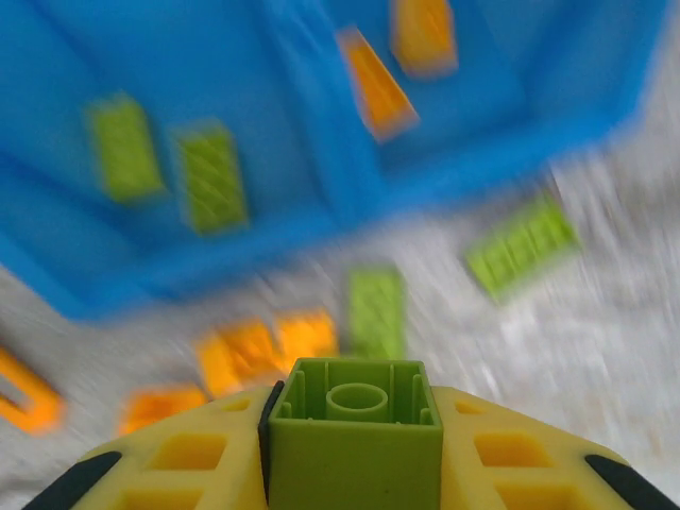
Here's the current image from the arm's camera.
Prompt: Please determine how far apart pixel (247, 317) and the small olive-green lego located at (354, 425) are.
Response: About 19.4cm, straight-line.

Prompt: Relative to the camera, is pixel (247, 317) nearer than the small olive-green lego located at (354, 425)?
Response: no

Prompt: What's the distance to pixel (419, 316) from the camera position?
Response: Looks like 25.1cm.

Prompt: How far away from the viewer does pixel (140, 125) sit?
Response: It's roughly 26.4cm from the lens.

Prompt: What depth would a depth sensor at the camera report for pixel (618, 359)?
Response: Around 24.0cm.

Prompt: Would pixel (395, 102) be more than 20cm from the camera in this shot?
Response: yes

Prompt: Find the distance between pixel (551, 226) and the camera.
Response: Depth: 24.8cm.

